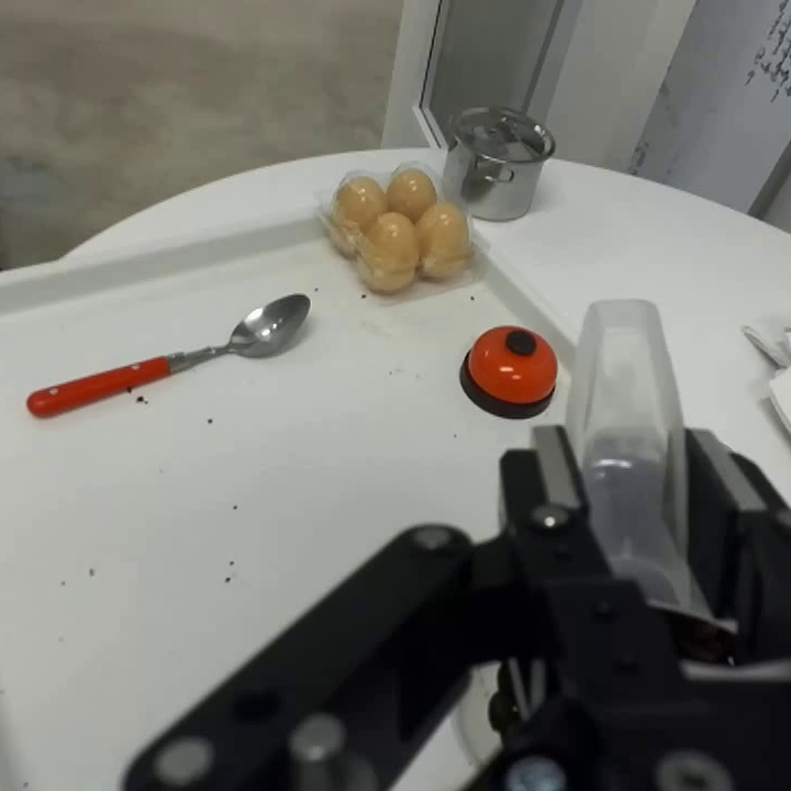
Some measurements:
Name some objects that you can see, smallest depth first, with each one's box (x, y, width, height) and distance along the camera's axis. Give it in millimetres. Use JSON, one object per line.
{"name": "red handled spoon", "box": [26, 293, 285, 124], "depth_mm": 557}
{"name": "brown egg", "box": [357, 212, 63, 81], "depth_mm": 598}
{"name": "brown egg", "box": [331, 177, 57, 79], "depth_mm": 606}
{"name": "brown egg", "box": [416, 202, 54, 77], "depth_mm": 607}
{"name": "brown egg", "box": [387, 168, 50, 54], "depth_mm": 616}
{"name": "small metal pot", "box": [443, 107, 112, 114], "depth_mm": 705}

